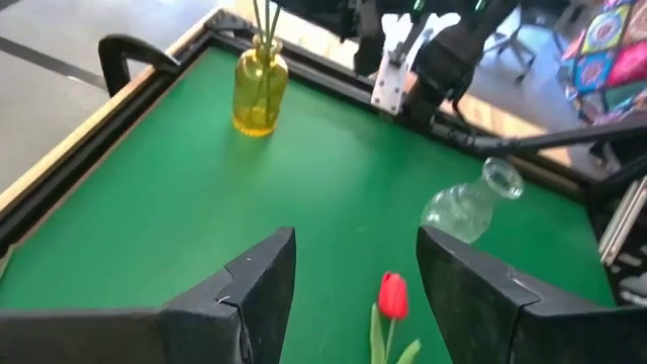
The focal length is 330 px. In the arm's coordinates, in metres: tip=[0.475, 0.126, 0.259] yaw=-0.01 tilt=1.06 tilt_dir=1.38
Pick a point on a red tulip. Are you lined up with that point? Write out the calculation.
Red tulip: pixel (393, 296)
Spot straight below the gripper: below the image
Offset right in the image: about 0.131 m
Offset up in the image: about 0.073 m
Image right, in the arm's axes = (cos(yaw), sin(yaw)) = (cos(-0.01), sin(-0.01)) = (1.000, -0.010)
Image up, in the arm's axes = (-sin(yaw), cos(yaw)) = (0.010, 1.000)
Move = offset right * image right + offset up * image up = 0.131 * (1.000, -0.010) + 0.073 * (0.010, 1.000) = (0.132, 0.072) m
Goal = tip + move = (0.475, 0.126) + (0.132, 0.072) = (0.607, 0.198) m
Distance to move = sqrt(0.132^2 + 0.072^2) = 0.150 m
Lined up (within 0.02 m)? 0.150 >= 0.02, so no
